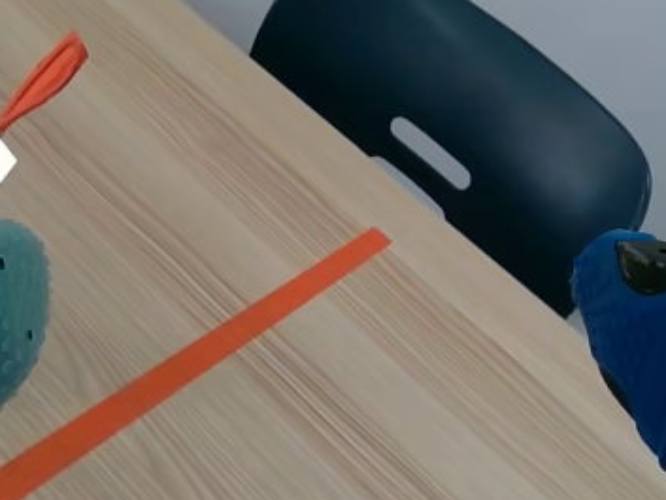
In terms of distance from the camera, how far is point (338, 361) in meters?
0.477

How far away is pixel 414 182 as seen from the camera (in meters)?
0.790

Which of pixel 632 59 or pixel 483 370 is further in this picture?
pixel 632 59

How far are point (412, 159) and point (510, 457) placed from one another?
0.392 meters

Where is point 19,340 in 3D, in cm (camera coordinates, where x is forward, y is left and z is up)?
(11.1, 4.6, -1.3)

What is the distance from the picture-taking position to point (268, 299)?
0.492m

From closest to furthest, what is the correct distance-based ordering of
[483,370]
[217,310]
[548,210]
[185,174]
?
1. [217,310]
2. [483,370]
3. [185,174]
4. [548,210]

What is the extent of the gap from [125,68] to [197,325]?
253 millimetres

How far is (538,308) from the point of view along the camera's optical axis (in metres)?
0.574

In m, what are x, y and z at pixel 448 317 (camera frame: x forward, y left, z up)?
(0.535, -0.084, -0.049)

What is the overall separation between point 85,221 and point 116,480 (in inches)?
6.96

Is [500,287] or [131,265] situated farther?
[500,287]

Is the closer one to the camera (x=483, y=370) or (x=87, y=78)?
(x=483, y=370)

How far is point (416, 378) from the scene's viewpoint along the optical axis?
48.9 cm

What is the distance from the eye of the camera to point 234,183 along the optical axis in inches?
21.86

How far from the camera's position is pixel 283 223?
1.785ft

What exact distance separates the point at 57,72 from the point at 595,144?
496 mm

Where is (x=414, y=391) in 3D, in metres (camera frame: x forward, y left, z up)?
(0.481, -0.053, -0.092)

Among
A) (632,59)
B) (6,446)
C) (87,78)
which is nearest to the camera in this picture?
(6,446)

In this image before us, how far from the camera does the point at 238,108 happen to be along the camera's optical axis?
616mm

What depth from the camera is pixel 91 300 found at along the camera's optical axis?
448 millimetres

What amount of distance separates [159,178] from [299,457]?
22.6 cm

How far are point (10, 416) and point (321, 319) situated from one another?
0.639 ft
